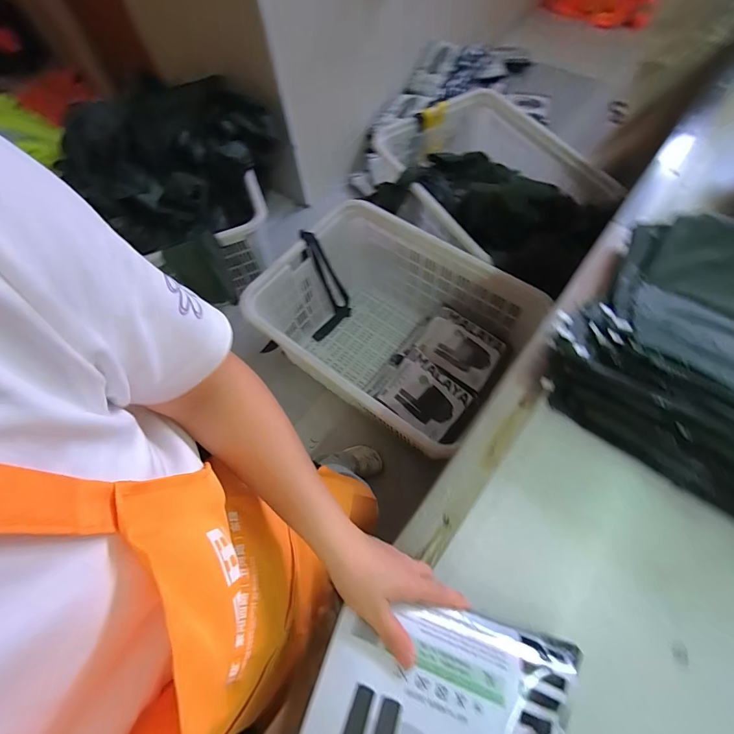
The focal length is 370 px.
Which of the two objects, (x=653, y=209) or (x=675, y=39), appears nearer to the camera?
(x=653, y=209)

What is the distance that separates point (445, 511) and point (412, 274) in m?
1.047

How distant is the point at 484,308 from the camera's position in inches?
49.13

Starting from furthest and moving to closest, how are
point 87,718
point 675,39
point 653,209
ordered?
point 675,39 > point 653,209 > point 87,718

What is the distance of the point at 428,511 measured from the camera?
450mm

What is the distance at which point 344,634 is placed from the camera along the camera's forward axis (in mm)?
329

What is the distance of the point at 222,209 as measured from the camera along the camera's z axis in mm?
1375

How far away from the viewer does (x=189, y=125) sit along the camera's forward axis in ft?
4.332

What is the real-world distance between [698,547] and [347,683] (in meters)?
0.413

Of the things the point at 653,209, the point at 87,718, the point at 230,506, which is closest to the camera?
the point at 87,718

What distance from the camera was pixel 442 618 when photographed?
0.358m

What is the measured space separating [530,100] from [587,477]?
7.864 feet

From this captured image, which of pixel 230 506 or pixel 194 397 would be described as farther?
pixel 230 506

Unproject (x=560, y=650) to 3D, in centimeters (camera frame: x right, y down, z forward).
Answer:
(18.2, 26.7, 34.7)

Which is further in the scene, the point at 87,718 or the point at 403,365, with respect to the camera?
the point at 403,365

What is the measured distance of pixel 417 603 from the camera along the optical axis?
1.139 feet

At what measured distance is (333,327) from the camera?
150.3 centimetres

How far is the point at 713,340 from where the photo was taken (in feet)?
1.585

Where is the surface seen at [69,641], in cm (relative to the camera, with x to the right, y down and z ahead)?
(-12.2, 11.2, 15.1)

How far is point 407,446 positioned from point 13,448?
3.812ft

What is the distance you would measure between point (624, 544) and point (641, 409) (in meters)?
0.160

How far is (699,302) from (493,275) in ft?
2.065

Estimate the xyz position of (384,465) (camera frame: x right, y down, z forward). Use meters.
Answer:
(0.060, 0.331, 1.233)
